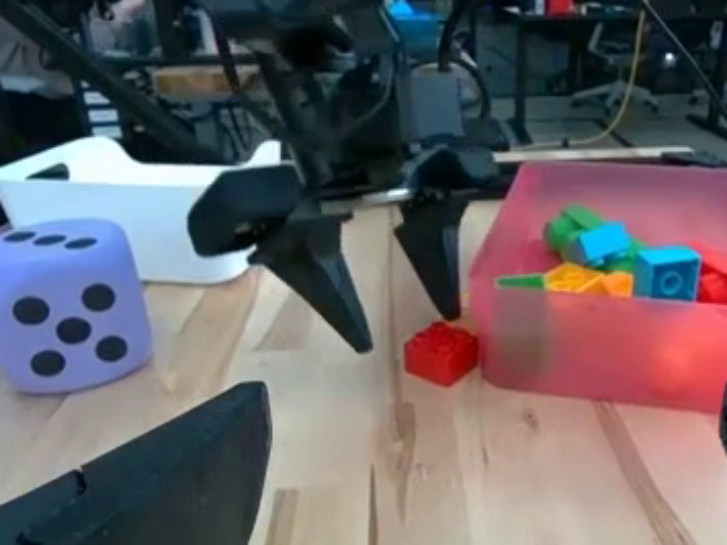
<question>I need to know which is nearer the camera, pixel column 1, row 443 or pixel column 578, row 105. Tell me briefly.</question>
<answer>Pixel column 1, row 443, I think.</answer>
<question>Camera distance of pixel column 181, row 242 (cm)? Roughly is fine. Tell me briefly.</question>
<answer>Estimated at 51 cm.</answer>
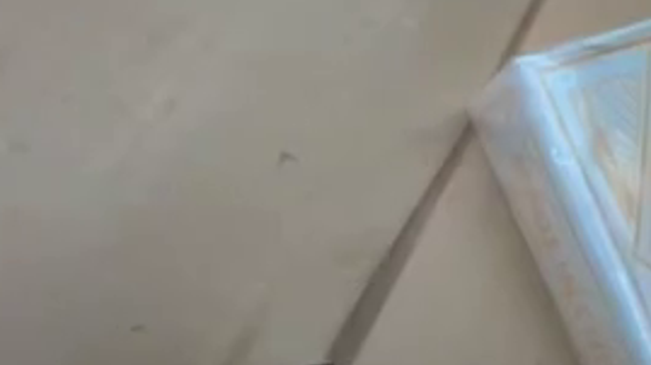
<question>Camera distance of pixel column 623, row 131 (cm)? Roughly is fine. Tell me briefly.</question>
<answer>Estimated at 10 cm.</answer>
